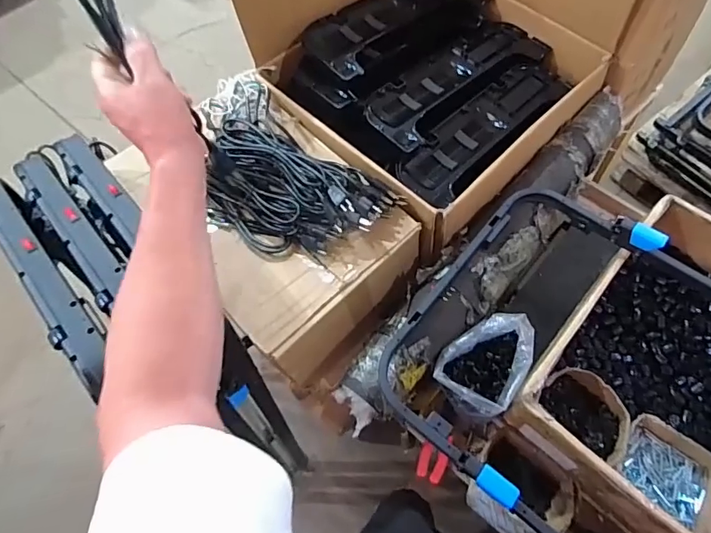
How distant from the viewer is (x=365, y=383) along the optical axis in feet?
2.467

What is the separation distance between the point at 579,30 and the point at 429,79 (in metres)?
0.350

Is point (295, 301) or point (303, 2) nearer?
point (295, 301)

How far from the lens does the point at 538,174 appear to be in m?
0.890

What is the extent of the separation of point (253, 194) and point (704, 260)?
35.80 inches

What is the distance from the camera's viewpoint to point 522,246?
2.693 feet

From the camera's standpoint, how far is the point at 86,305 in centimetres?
66.6

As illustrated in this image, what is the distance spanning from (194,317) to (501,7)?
104.0 centimetres

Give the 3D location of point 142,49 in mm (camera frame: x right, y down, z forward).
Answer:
(-208, -217, 474)

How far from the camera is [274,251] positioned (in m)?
0.852

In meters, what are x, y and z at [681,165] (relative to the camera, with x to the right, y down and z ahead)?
(1.238, -0.382, 1.594)

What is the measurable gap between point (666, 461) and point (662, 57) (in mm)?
920

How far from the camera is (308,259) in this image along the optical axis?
2.717 ft

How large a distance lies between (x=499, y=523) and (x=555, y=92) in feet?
2.920

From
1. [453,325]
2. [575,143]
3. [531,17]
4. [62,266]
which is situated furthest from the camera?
[531,17]

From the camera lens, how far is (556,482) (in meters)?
0.820

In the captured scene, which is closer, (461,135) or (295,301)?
(295,301)

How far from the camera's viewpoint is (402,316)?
2.592ft

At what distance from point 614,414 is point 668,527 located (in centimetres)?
20.5

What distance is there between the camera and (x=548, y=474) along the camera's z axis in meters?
0.826

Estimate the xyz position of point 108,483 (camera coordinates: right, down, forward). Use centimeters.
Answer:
(-16.8, 15.0, 35.7)

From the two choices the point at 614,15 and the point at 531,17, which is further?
the point at 531,17

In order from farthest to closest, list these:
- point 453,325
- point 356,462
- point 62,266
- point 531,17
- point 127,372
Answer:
1. point 356,462
2. point 531,17
3. point 453,325
4. point 62,266
5. point 127,372
